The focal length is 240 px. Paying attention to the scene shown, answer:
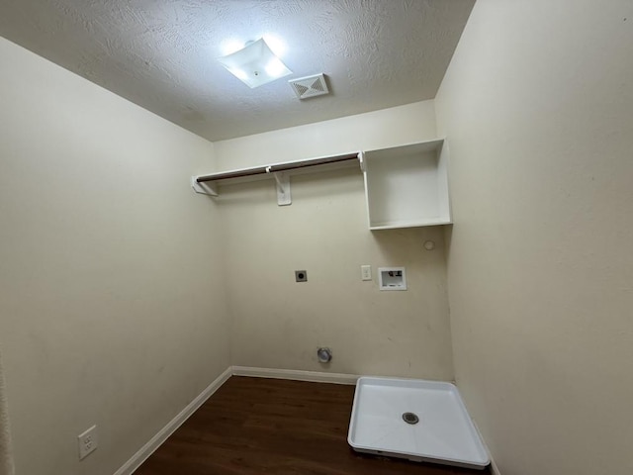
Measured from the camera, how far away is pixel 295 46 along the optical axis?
1221 millimetres

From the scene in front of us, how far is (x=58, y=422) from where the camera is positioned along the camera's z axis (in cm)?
111

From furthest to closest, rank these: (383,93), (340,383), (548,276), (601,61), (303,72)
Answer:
(340,383), (383,93), (303,72), (548,276), (601,61)

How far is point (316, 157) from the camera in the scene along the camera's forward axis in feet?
6.13

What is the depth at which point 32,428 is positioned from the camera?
1022mm

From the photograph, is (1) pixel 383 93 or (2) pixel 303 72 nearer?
(2) pixel 303 72

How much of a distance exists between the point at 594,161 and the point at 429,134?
1458 millimetres

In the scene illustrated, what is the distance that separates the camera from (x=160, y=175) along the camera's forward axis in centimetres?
174

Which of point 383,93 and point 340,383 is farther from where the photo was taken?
point 340,383

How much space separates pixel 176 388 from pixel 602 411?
2.17m

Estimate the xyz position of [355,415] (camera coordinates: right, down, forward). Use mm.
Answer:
(265, 1203, 1628)

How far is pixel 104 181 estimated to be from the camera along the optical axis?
1.38 meters

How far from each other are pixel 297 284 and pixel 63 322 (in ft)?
4.71

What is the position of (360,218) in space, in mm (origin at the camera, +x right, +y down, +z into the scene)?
(363, -159, 1979)

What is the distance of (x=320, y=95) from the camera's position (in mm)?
1648

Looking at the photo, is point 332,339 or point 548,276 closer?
point 548,276

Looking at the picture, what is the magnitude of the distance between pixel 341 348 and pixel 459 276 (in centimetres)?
112

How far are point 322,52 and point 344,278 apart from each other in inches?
60.8

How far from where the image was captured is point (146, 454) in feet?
4.84

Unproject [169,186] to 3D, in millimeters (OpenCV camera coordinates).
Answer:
(-1103, -383, 1804)

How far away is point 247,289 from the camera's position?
2266mm

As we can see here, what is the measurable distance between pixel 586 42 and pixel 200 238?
2.25 meters

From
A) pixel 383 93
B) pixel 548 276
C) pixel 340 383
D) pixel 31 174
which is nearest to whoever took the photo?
pixel 548 276
